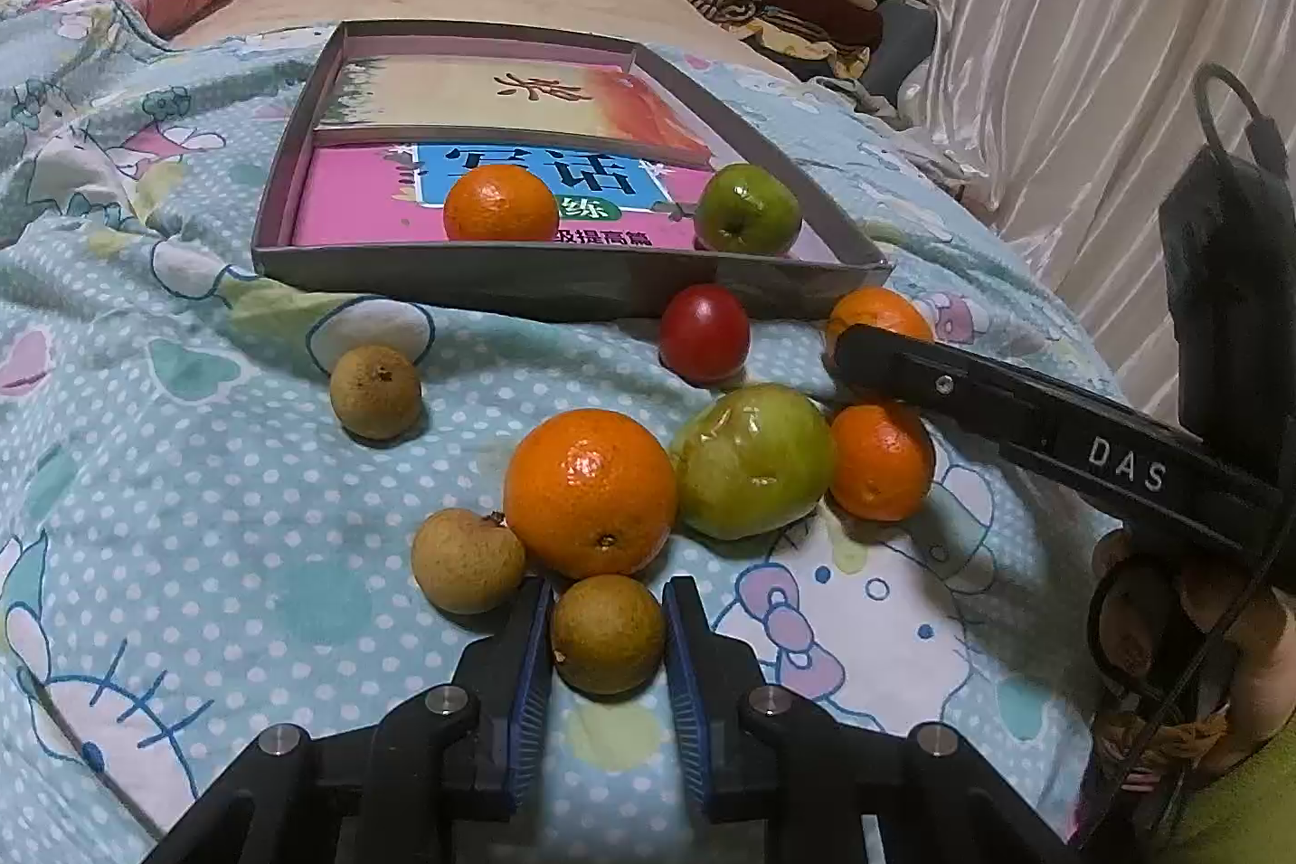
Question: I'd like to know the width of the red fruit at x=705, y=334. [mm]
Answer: Around 28 mm.

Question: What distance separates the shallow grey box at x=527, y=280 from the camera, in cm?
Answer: Around 14.6 cm.

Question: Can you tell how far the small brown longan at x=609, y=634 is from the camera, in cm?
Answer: Around 10.3 cm.

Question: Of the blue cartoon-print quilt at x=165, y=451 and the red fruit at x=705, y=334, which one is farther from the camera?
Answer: The red fruit.

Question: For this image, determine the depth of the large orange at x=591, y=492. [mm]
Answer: Around 111 mm.

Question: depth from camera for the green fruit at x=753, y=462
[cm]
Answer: Around 12.7 cm.

